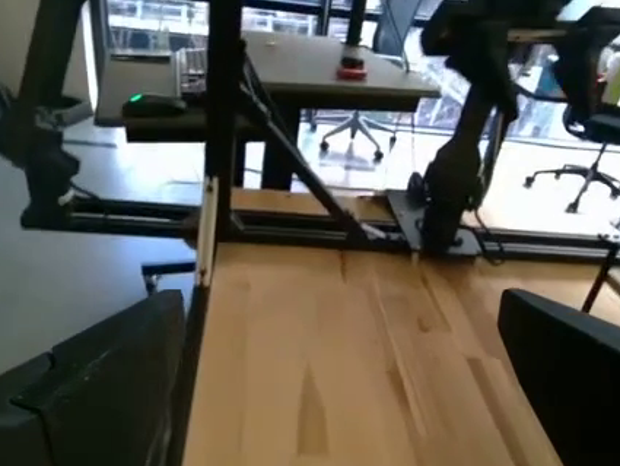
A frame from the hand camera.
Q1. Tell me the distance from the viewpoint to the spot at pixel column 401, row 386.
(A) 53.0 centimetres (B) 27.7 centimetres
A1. (A) 53.0 centimetres

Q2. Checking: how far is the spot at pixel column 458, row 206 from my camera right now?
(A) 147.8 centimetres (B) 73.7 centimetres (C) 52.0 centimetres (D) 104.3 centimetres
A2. (B) 73.7 centimetres

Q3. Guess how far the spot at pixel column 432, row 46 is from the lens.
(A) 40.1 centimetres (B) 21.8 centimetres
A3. (A) 40.1 centimetres

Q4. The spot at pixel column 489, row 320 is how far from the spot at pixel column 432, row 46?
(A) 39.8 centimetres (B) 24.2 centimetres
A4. (A) 39.8 centimetres

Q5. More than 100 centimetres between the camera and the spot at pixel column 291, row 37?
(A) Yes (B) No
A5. (A) Yes

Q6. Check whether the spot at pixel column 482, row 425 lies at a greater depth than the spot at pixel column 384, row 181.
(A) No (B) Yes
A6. (A) No

